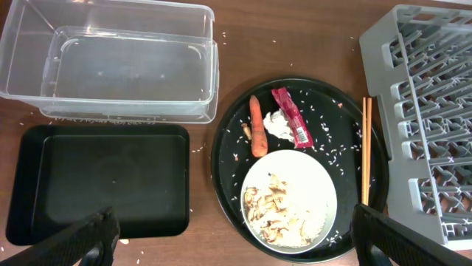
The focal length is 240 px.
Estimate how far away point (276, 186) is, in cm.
45.4
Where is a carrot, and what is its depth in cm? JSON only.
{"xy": [259, 139], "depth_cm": 45.6}
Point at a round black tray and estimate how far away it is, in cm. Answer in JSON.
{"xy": [317, 96], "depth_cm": 52.5}
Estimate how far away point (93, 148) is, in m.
0.435
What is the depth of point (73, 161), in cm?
42.5
